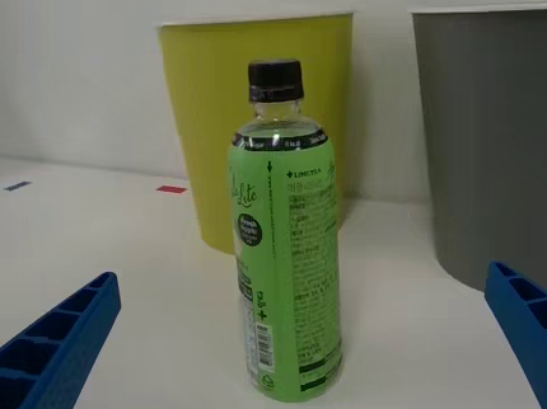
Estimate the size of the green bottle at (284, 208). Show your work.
Real size ~ 20.6 cm
Opposite edges: (273, 61), (299, 400)
Size in pixels = sqrt((299 - 273)**2 + (400 - 61)**2) = 340 px
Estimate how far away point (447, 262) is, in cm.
43.8
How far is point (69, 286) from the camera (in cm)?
45.2
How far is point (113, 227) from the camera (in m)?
0.569
